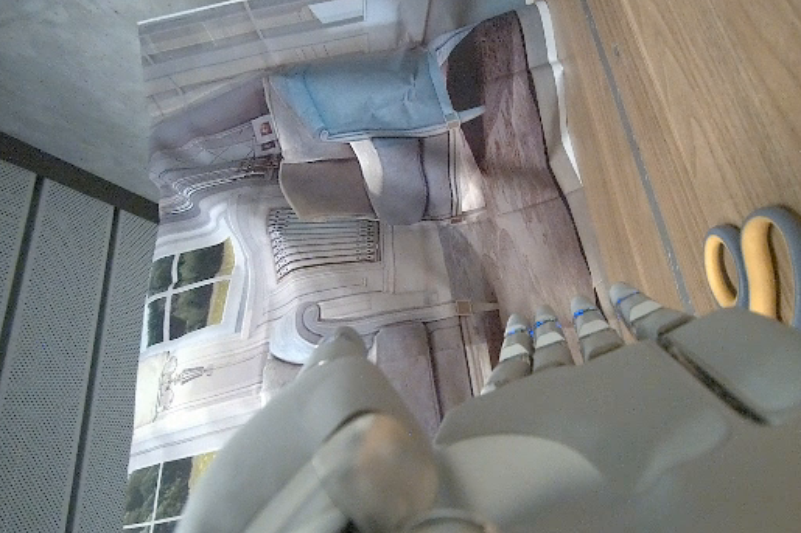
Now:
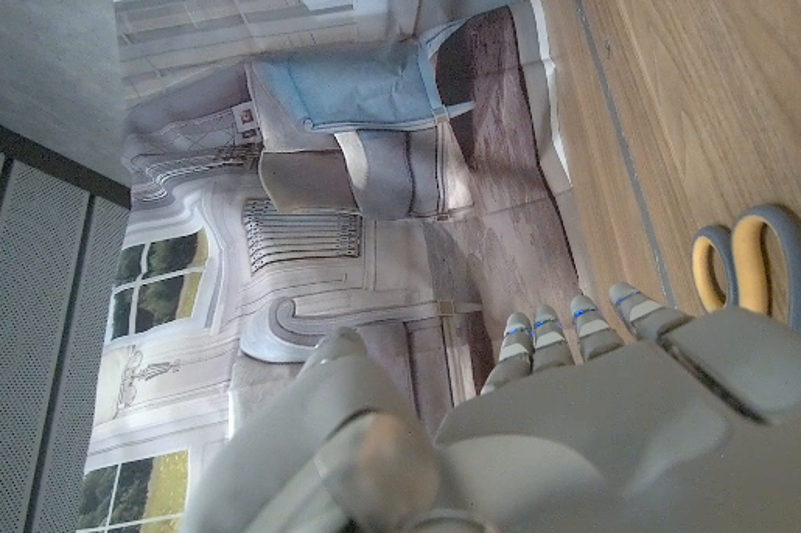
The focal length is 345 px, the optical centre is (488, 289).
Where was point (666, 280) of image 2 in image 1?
[679, 275]
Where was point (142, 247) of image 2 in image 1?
[172, 258]
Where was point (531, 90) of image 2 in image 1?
[539, 93]
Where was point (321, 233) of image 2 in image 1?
[341, 239]
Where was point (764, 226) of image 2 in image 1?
[770, 226]
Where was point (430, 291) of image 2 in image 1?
[447, 292]
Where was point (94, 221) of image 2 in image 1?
[119, 234]
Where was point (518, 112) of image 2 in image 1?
[528, 115]
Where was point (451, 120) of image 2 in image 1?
[463, 125]
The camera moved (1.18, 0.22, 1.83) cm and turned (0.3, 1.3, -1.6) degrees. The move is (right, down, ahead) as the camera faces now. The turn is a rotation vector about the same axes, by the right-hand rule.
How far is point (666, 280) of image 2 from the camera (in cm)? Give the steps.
Same point in image 1: (679, 275)
Lens distortion: small
Without the rotation = (679, 275) rotated by (-0.3, -1.3, 1.6) degrees = (669, 282)
Parallax in x = 669 − 666 = 3 px, too small to triangulate
Estimated depth ≈ 29.2 cm
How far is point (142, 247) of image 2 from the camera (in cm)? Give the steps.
Same point in image 1: (172, 258)
Lens distortion: small
Without the rotation = (172, 258) rotated by (-0.3, -1.3, 1.6) degrees = (158, 250)
Parallax in x = 158 − 142 = 16 px
Pixels from centre = 158 − 488 = -330 px
Depth = (focal length × move right − pixels from centre × move ahead) ÷ parallax = (345 × 1.18 − (-330) × 1.83) ÷ 16 = (407.1 − (-603.9)) ÷ 16 = 1011 ÷ 16 = 63.2 cm
